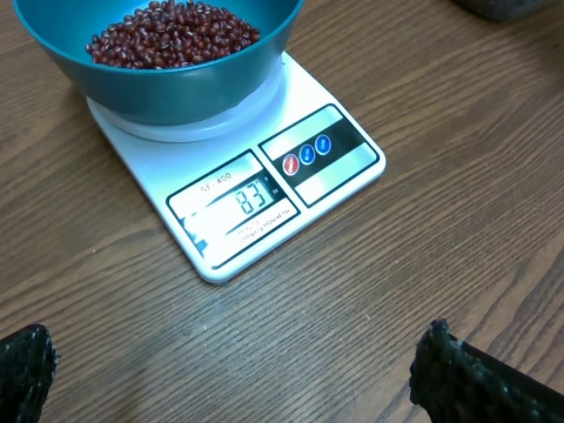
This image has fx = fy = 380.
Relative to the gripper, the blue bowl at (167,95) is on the left.
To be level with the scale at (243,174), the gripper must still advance 16.4 centimeters.
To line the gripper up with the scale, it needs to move 0.2 centimeters right.
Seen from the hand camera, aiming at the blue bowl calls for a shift up.
